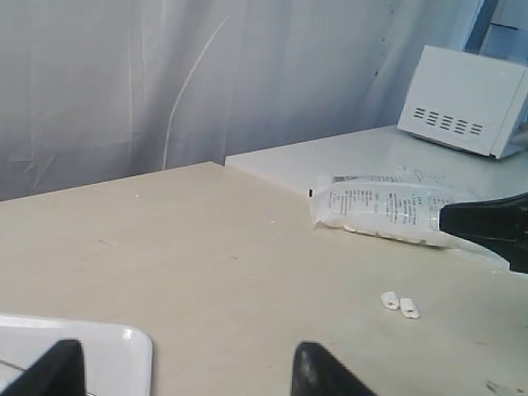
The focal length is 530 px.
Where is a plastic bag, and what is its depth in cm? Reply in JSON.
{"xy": [382, 207], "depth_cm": 85.0}
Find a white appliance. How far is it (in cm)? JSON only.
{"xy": [474, 97], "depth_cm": 143.0}
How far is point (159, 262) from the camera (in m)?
0.684
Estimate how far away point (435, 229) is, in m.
0.821
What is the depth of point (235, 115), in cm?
130.3
